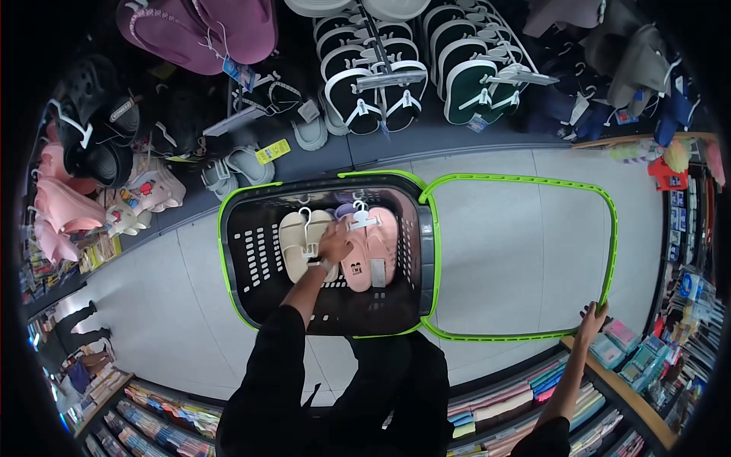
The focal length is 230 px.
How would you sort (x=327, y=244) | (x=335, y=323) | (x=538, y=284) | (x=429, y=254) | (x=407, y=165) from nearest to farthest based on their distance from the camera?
(x=429, y=254) < (x=327, y=244) < (x=335, y=323) < (x=407, y=165) < (x=538, y=284)

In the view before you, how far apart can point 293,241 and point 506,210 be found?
0.89 meters

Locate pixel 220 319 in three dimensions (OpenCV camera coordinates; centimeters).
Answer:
(-85.9, 41.8, 102.5)

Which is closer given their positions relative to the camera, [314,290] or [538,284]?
[314,290]

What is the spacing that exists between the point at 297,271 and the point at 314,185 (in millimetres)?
369

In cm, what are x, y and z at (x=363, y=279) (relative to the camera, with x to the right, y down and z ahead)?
(-4.1, 10.6, 69.5)

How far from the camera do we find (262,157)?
0.66 meters

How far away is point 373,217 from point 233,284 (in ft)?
1.47

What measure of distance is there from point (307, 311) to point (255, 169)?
0.52 metres

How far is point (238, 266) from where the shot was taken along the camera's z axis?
0.54 meters

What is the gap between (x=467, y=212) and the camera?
3.012 ft

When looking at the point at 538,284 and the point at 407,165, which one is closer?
the point at 407,165

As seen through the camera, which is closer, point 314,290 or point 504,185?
point 314,290

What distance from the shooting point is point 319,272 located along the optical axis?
19.96 inches

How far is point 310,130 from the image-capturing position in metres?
0.65

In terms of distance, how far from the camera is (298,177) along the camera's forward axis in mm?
747

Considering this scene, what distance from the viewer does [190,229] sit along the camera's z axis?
88.8cm

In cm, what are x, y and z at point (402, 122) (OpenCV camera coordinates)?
(6.7, -31.4, 54.3)

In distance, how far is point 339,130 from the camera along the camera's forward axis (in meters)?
0.68

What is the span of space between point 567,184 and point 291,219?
0.78 meters

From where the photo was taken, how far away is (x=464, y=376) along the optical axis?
105.4cm

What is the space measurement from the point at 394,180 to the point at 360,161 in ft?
1.08

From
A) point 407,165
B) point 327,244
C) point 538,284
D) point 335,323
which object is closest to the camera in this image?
point 327,244
